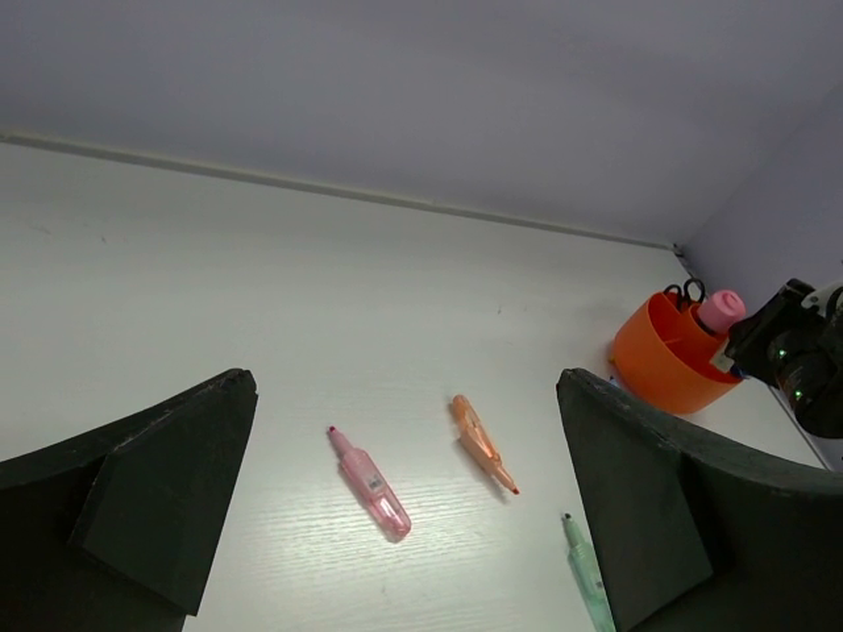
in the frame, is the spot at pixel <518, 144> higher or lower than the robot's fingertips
higher

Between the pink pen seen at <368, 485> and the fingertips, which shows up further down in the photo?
the pink pen seen at <368, 485>

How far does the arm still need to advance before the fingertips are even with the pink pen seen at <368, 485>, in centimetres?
9.3

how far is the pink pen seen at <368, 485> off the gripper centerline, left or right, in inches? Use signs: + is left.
1.7

